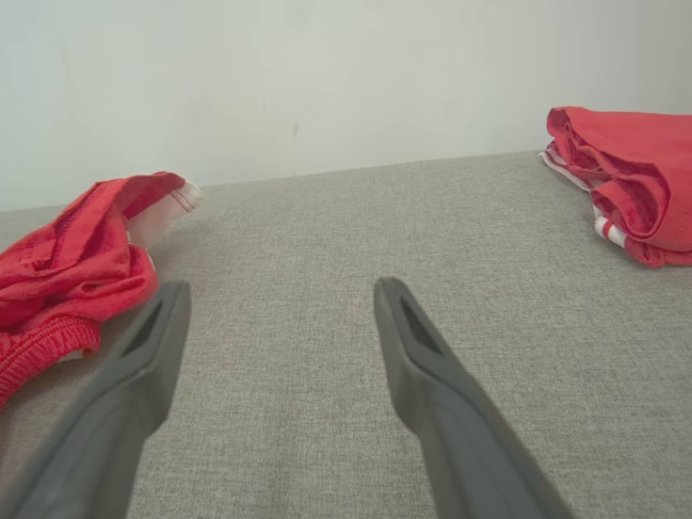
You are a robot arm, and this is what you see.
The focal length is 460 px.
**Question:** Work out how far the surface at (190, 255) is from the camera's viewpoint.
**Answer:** It's about 31.0 centimeters away.

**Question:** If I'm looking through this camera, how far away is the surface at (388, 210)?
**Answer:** It's 33.4 centimeters away.

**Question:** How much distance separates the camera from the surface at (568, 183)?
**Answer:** Roughly 34.5 centimeters from the viewpoint.

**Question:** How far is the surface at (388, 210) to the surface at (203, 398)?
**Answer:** 19.0 centimeters

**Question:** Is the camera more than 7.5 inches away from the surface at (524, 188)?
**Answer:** Yes

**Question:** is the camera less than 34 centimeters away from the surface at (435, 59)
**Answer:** No

